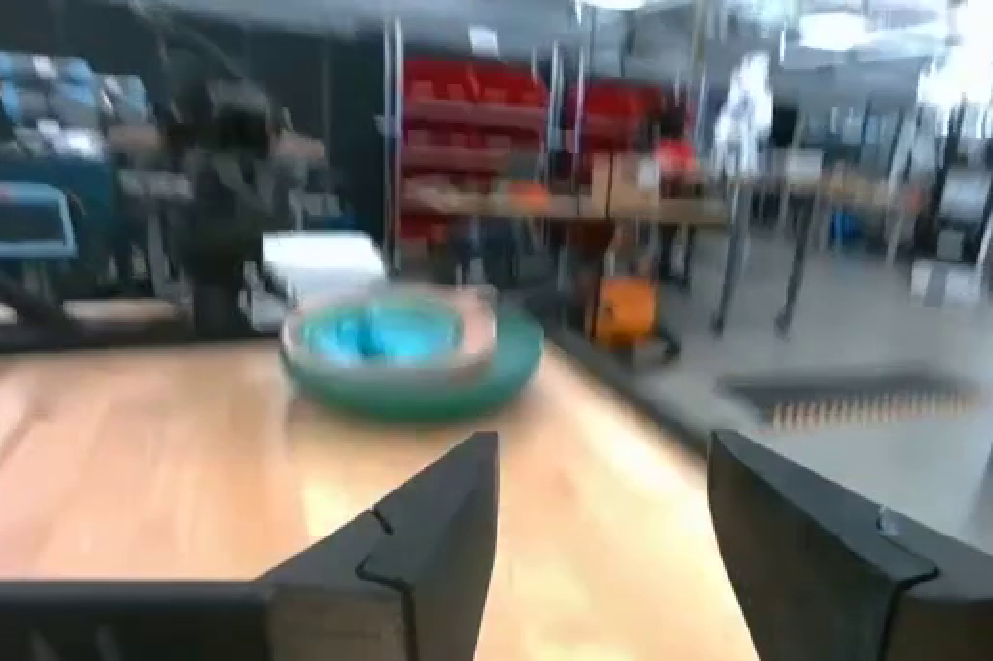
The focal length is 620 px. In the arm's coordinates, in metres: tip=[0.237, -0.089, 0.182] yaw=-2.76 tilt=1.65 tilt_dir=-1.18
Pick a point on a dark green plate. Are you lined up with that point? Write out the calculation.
Dark green plate: at (428, 395)
Where the gripper would land, going straight down: below the image
Error right in the image ≈ -0.092 m
Error up in the image ≈ 0.372 m
Image right, in the arm's axes = (cos(yaw), sin(yaw)) = (cos(-2.76), sin(-2.76)) = (-0.928, -0.372)
Image up, in the arm's axes = (-sin(yaw), cos(yaw)) = (0.372, -0.928)
Move = error right · image right + error up · image up = -0.092 · (-0.928, -0.372) + 0.372 · (0.372, -0.928) = (0.224, -0.311) m
New position = tip + move = (0.237, -0.089) + (0.224, -0.311) = (0.461, -0.400) m
Distance to move = √(0.224² + (-0.311)²) = 0.383 m
Lined up (within 0.02 m)? 0.383 ≥ 0.02, so no
